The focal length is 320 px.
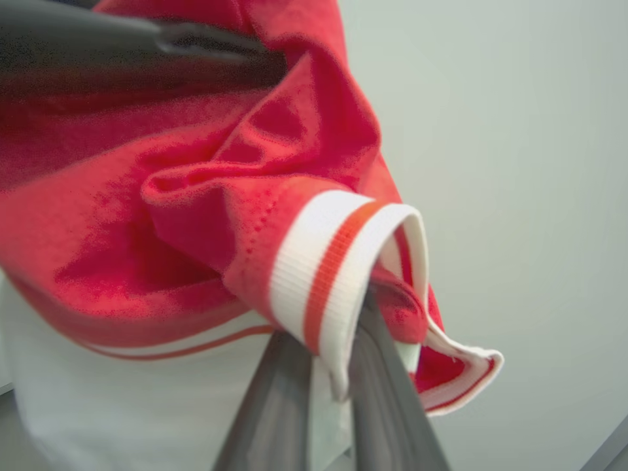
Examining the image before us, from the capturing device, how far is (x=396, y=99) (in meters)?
0.515

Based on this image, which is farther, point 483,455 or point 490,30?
point 483,455

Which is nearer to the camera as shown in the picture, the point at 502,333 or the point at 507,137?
the point at 507,137

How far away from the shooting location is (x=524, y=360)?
0.521m

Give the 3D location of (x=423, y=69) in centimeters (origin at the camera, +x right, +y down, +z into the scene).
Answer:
(17.0, -25.9, 48.9)

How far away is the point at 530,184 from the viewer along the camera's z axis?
1.549ft

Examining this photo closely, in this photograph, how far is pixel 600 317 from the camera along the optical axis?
47.0cm

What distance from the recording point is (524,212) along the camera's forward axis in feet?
1.584

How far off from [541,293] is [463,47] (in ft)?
1.307

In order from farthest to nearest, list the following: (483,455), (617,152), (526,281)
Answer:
1. (483,455)
2. (526,281)
3. (617,152)

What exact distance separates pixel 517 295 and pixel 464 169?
0.223 meters

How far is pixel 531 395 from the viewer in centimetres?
52.6

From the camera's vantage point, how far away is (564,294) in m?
0.484

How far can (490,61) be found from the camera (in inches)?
17.88

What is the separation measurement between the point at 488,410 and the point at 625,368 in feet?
0.727

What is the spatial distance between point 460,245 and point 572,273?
16.6 cm

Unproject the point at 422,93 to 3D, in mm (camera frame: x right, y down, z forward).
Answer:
(171, -225, 499)

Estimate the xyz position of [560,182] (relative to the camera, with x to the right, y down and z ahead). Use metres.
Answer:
(0.363, -0.078, 0.456)

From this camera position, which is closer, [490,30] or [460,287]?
[490,30]

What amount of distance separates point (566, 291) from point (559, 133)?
0.241 m

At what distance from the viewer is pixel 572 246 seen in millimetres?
468

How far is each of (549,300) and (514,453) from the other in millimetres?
294

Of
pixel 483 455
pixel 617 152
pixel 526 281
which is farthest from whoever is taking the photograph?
pixel 483 455
